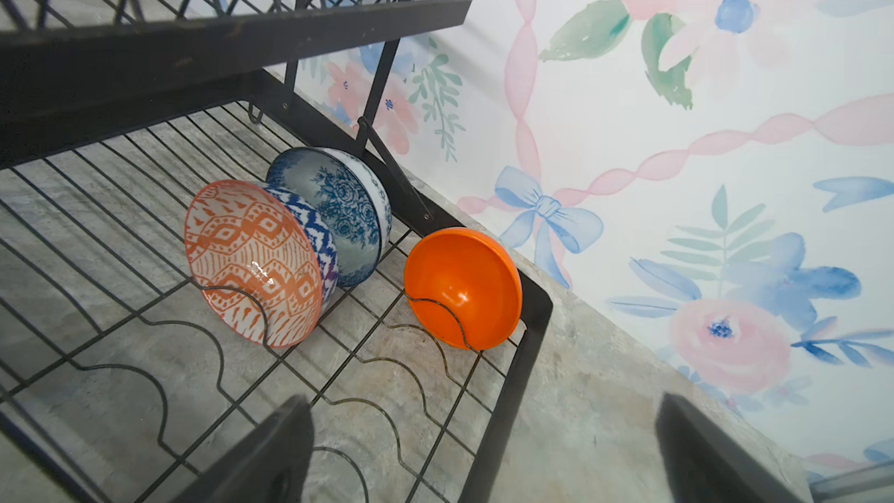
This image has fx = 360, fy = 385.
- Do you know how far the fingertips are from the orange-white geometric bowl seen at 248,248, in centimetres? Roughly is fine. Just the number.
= 27
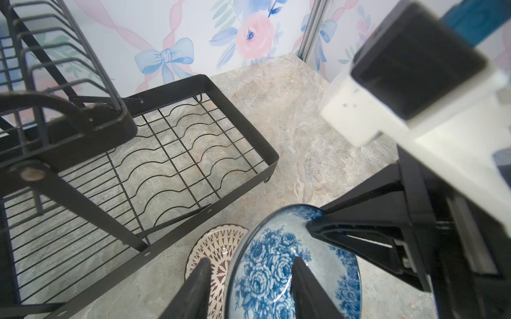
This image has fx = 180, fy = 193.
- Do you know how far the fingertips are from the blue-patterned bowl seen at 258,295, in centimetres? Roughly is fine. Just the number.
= 9
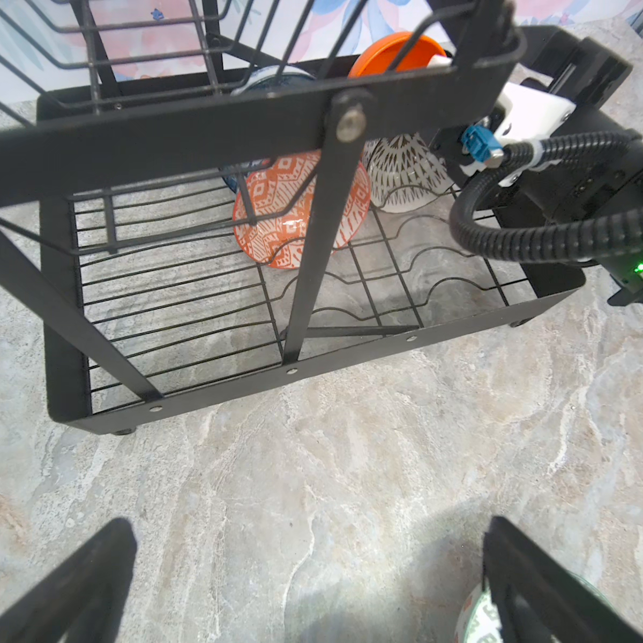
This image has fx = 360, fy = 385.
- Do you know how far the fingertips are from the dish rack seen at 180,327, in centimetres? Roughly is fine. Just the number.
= 26
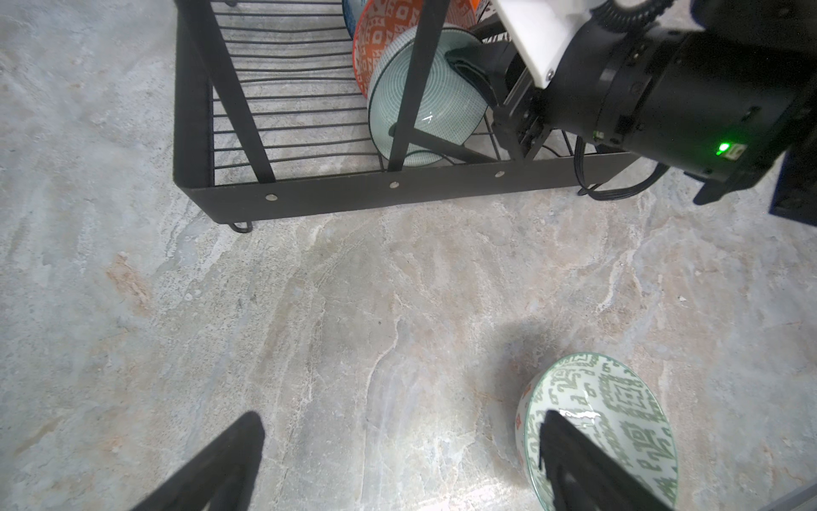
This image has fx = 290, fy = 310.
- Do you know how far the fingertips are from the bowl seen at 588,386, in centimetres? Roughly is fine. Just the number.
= 23
